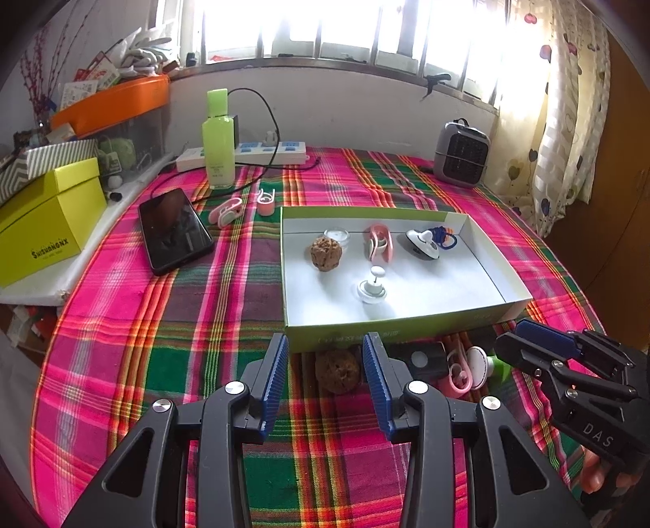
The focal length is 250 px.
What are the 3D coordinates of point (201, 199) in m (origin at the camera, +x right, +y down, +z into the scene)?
(-0.175, -0.109, 0.312)

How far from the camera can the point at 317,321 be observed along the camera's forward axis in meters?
0.196

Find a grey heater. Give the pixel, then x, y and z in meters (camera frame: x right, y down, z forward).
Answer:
[460,154], at (0.273, -0.245, 0.405)

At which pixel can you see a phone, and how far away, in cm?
[174, 232], 24.6 cm

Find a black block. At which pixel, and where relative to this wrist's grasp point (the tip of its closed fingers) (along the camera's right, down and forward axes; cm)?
(424, 359), offset (6.9, 2.3, 2.7)

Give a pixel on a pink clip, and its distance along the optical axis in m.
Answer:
[380,242], 0.256 m

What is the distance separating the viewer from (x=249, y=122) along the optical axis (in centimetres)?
51.3

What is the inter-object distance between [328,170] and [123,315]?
0.385 m

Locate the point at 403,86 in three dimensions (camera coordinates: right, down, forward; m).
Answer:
(0.202, -0.488, 0.486)

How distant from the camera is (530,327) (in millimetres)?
137

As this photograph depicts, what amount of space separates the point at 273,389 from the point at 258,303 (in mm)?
128

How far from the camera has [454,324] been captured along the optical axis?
0.182m

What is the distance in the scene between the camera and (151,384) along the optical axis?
0.462 ft

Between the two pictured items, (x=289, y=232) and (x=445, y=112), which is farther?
(x=445, y=112)

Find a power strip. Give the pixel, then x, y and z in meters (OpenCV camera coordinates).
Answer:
[260,152], at (-0.117, -0.224, 0.404)

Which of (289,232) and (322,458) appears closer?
(322,458)

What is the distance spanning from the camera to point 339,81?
0.471 metres

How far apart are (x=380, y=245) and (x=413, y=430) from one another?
212 millimetres

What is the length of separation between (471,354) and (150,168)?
64.1 centimetres

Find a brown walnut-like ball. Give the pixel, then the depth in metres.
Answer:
(326,254), 0.216 metres

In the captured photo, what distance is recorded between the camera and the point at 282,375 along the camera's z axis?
99 millimetres

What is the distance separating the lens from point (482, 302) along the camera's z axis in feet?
0.743

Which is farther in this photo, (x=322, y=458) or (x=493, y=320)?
(x=493, y=320)
